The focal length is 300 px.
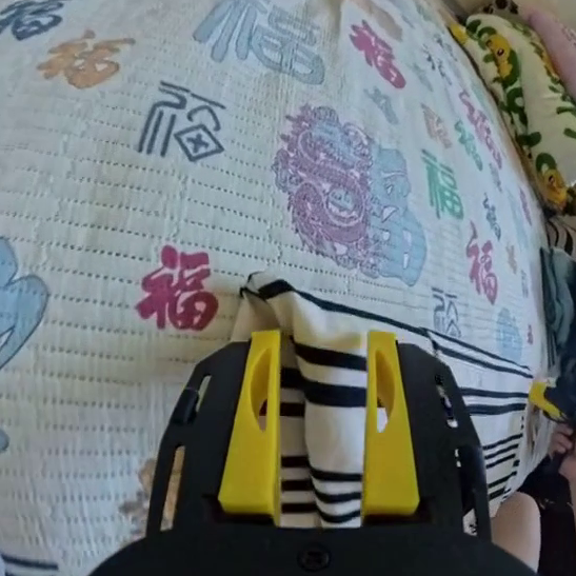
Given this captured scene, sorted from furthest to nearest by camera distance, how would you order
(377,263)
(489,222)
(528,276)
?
(528,276)
(489,222)
(377,263)

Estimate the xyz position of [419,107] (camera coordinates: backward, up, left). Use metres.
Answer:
(-0.372, 0.275, -0.185)

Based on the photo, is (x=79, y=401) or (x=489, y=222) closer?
(x=79, y=401)

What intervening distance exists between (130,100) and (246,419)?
0.205 metres

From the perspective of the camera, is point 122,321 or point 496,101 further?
point 496,101

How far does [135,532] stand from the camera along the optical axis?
0.116 meters

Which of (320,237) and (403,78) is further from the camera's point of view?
(403,78)

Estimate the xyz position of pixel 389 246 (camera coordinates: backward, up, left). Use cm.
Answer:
(-26.0, 3.9, -9.1)

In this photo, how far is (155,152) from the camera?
166 mm

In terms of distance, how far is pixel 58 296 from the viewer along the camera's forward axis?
129 millimetres

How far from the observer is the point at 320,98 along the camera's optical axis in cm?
25.6

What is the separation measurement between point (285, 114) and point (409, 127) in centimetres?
20.1

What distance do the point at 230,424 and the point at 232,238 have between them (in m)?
0.127

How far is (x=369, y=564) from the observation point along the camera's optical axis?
1.45 inches

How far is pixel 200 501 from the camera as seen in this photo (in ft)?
0.189

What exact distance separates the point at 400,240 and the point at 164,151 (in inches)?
8.46

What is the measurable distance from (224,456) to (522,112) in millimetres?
1290

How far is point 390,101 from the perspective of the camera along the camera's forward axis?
1.075 feet

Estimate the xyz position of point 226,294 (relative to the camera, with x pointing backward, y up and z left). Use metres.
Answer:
(-0.176, -0.003, 0.037)

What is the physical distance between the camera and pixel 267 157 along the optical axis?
0.209m

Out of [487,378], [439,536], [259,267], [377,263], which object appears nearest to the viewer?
[439,536]

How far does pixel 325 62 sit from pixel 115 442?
0.380 metres

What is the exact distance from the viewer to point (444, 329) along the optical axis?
0.954 ft
